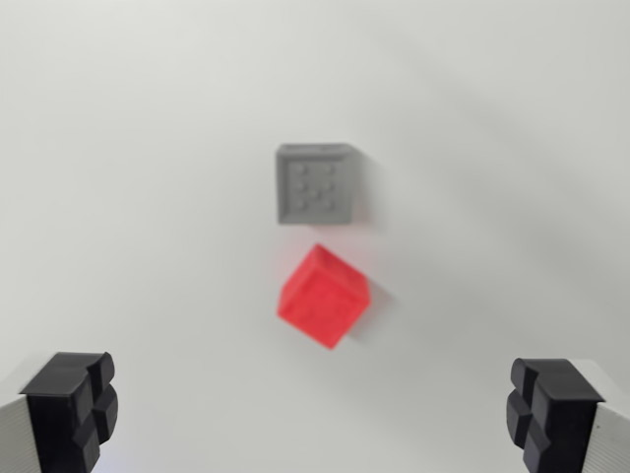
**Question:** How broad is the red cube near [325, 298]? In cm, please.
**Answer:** 6.5 cm.

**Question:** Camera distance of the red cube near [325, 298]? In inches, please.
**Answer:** 15.2 in.

